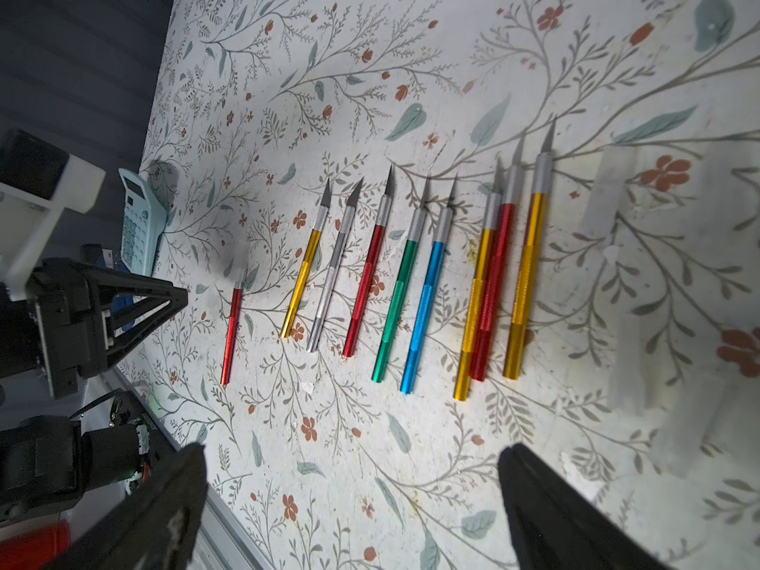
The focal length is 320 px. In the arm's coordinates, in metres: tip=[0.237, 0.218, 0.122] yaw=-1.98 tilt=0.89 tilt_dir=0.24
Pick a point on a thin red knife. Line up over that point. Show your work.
Thin red knife: at (389, 185)
Where the gripper would land: (477, 409)
Error right in the picture ≈ -0.050 m
Error up in the picture ≈ 0.141 m
Picture right, in the arm's axes = (cos(yaw), sin(yaw)) = (cos(-1.98), sin(-1.98)) = (-0.398, -0.917)
Picture up, in the arm's axes = (-sin(yaw), cos(yaw)) = (0.917, -0.398)
Move = error right * picture right + error up * picture up = -0.050 * (-0.398, -0.917) + 0.141 * (0.917, -0.398) = (0.149, -0.010) m
Target = tip + move = (0.237, 0.218) + (0.149, -0.010) = (0.386, 0.208) m
Length of the move = sqrt(0.149^2 + (-0.010)^2) = 0.149 m
Lined up before the move (within 0.02 m)? 0.149 >= 0.02, so no
